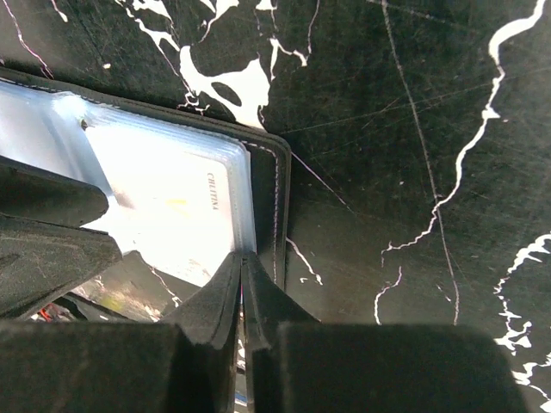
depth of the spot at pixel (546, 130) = 8.2 cm
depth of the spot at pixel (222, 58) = 9.8 cm
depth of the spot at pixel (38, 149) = 15.1 cm
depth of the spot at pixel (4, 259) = 11.4 cm
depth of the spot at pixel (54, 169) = 15.7 cm
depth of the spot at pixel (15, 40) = 12.3 cm
